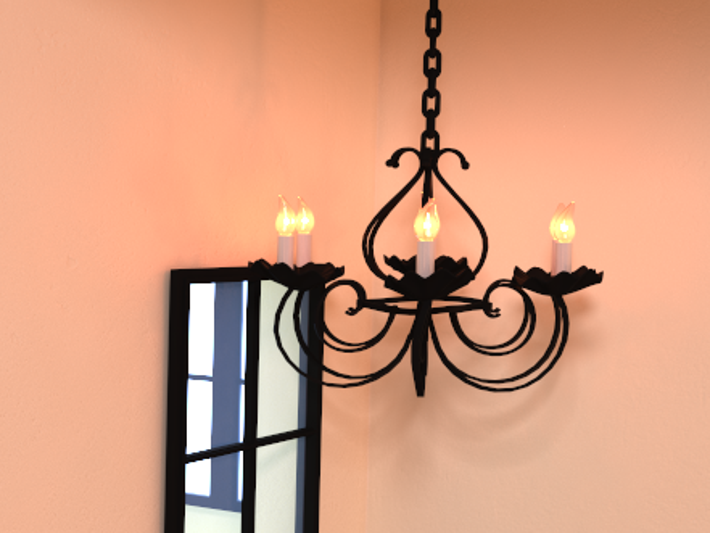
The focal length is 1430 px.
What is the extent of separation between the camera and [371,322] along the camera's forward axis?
2.91 m

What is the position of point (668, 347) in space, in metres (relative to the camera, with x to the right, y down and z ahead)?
(0.57, 0.15, 2.58)

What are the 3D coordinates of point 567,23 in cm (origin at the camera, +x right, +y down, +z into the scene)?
(40, -46, 268)

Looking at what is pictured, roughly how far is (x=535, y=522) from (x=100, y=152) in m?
1.14

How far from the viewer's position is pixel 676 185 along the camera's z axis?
257 centimetres

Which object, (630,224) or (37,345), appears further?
(630,224)

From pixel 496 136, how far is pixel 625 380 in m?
0.53

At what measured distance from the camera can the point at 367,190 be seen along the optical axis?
287 cm

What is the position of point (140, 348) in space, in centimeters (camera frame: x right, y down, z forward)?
(-34, 13, 229)

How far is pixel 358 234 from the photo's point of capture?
285 centimetres

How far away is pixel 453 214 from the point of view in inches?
110

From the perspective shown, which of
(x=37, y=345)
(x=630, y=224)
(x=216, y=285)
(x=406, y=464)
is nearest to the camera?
(x=37, y=345)

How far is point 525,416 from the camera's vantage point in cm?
274

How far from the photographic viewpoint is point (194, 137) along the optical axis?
238 cm

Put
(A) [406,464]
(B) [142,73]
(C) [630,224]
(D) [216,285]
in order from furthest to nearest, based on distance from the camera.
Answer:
(A) [406,464]
(C) [630,224]
(D) [216,285]
(B) [142,73]

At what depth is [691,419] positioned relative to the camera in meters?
2.57

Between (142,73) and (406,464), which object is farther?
(406,464)

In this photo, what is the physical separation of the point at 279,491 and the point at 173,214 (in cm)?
61

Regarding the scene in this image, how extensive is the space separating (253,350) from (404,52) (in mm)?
724

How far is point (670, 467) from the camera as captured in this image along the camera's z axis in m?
2.59

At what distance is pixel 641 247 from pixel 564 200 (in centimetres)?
18

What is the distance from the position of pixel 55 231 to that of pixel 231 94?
0.49 meters

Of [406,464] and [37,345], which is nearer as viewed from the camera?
[37,345]
